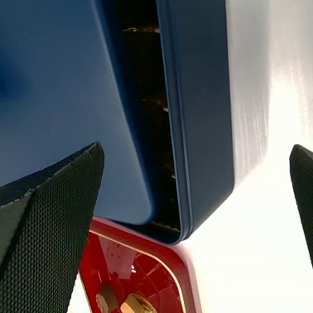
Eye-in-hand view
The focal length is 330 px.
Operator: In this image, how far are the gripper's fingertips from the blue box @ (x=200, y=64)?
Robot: Approx. 5.3 centimeters.
